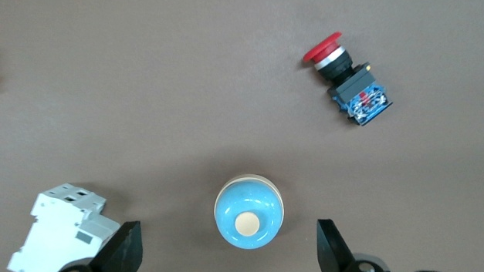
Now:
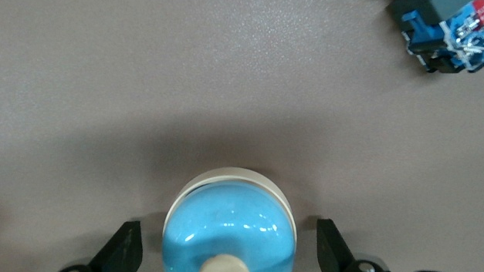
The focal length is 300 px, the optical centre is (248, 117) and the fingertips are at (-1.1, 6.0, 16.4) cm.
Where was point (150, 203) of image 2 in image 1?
[206, 194]
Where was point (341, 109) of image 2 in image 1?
[306, 142]
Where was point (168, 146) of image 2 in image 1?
[216, 163]
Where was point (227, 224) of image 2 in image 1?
[247, 200]
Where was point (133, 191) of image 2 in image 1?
[197, 188]
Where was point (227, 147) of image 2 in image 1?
[246, 163]
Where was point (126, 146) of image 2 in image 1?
[194, 164]
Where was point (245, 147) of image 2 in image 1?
[256, 163]
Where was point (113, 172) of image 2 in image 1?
[187, 178]
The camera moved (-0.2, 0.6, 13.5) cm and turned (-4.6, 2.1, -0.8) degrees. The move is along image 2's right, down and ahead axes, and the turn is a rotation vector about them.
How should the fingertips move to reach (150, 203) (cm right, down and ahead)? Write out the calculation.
Same point in image 1: (206, 194)
Lens distortion: small
With the camera's turn undone = (206, 194) rotated by (4.6, -2.1, 0.8) degrees = (195, 169)
Disparity in x = 195 - 150 = 45 px
Pixels from centre = 195 - 248 = -53 px
Depth = (focal length × move right - pixels from centre × move ahead) / disparity = (300 × (-0.2) - (-53) × 13.5) / 45 = (-60 - (-715.5)) / 45 = 655.5 / 45 = 14.6 cm
Right of the camera = (x - centre x) × depth / focal length = (150 - 248) × 14.6 / 300 = -4.8 cm
Down from the camera = (y - centre y) × depth / focal length = (203 - 117) × 14.6 / 300 = 4.2 cm
From the fingertips = (right, down, depth) - fingertips = (-4.8, 4.2, 14.6) - (-1.1, 6.0, 16.4) = (-3.7, -1.8, -1.8) cm
Between the fingers? no
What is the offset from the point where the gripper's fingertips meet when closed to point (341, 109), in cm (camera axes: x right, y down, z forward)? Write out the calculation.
Same point in image 1: (306, 142)
Lens distortion: small
With the camera's turn undone = (306, 142) rotated by (4.6, -2.1, 0.8) degrees = (294, 118)
Disparity in x = 294 - 341 = -47 px
Pixels from centre = 294 - 248 = 46 px
Depth = (focal length × move right - pixels from centre × move ahead) / disparity = (300 × (-0.2) - 46 × 13.5) / (-47) = (-60 - 621) / (-47) = -681 / (-47) = 14.5 cm
Right of the camera = (x - centre x) × depth / focal length = (341 - 248) × 14.5 / 300 = 4.5 cm
Down from the camera = (y - centre y) × depth / focal length = (109 - 117) × 14.5 / 300 = -0.4 cm
From the fingertips = (right, down, depth) - fingertips = (4.5, -0.4, 14.5) - (-1.1, 6.0, 16.4) = (5.6, -6.4, -1.9) cm
Between the fingers? no
